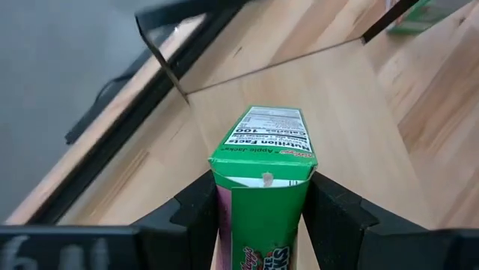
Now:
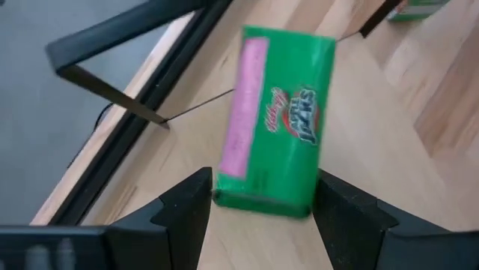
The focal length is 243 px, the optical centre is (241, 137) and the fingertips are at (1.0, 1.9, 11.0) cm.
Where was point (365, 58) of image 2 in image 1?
[363, 62]
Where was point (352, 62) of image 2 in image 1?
[352, 64]
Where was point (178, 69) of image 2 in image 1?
[200, 48]
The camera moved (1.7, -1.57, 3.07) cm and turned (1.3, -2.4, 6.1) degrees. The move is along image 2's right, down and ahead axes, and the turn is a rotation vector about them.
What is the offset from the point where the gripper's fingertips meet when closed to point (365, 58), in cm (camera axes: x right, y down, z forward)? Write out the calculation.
In image 1: (363, 62)
Lens distortion: small
Without the rotation = (363, 62) rotated by (-1.3, 2.4, -6.1) degrees = (366, 53)
Shift in y = 53 - 58 = -5 px, too small to triangulate
Estimated depth ~ 22.3 cm
Right of the camera = (x - centre x) * depth / focal length = (365 - 241) * 22.3 / 243 = 11.4 cm
Down from the camera = (y - centre y) * depth / focal length = (58 - 137) * 22.3 / 243 = -7.2 cm
Offset = (right, down, depth) - fingertips = (11.4, -7.2, 22.3) - (1.0, 1.9, 11.0) = (10.4, -9.1, 11.3) cm
Between the fingers? no
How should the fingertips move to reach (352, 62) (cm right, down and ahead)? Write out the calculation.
In image 1: (352, 64)
Lens distortion: small
Without the rotation = (352, 64) rotated by (-1.3, 2.4, -6.1) degrees = (355, 57)
Shift in y = 57 - 62 = -5 px, too small to triangulate
Estimated depth ~ 22.3 cm
Right of the camera = (x - centre x) * depth / focal length = (352 - 241) * 22.3 / 243 = 10.2 cm
Down from the camera = (y - centre y) * depth / focal length = (62 - 137) * 22.3 / 243 = -6.9 cm
Offset = (right, down, depth) - fingertips = (10.2, -6.9, 22.3) - (1.0, 1.9, 11.0) = (9.2, -8.8, 11.3) cm
Between the fingers? no
